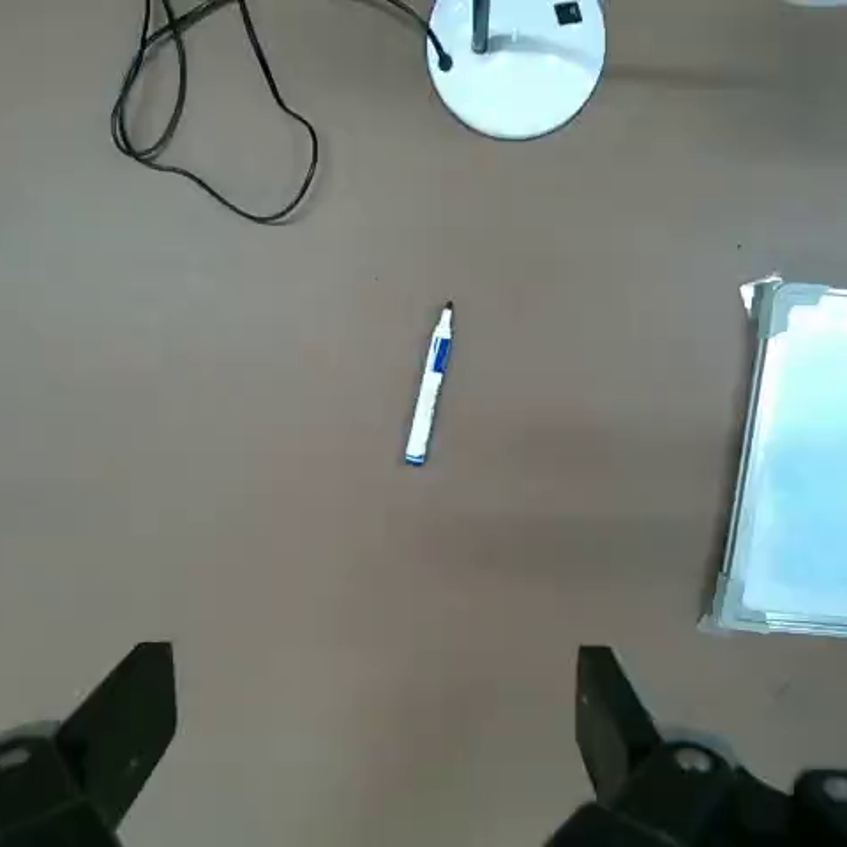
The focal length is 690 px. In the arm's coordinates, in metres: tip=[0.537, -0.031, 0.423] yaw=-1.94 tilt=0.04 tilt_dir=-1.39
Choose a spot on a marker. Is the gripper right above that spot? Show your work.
Marker: pixel (429, 382)
Spot straight below the gripper: (397, 441)
Gap right in the picture ≈ 0.026 m
Gap up in the picture ≈ 0.049 m
Picture right, in the arm's axes = (cos(yaw), sin(yaw)) = (cos(-1.94), sin(-1.94)) = (-0.361, -0.933)
Picture up, in the arm's axes = (-sin(yaw), cos(yaw)) = (0.933, -0.361)
Move = gap right × picture right + gap up × picture up = 0.026 × (-0.361, -0.933) + 0.049 × (0.933, -0.361) = (0.036, -0.042) m
Goal = tip + move = (0.537, -0.031) + (0.036, -0.042) = (0.573, -0.073) m
Length of the move = √(0.036² + (-0.042)²) = 0.055 m
Lined up (within 0.02 m)? 0.055 ≥ 0.02, so no
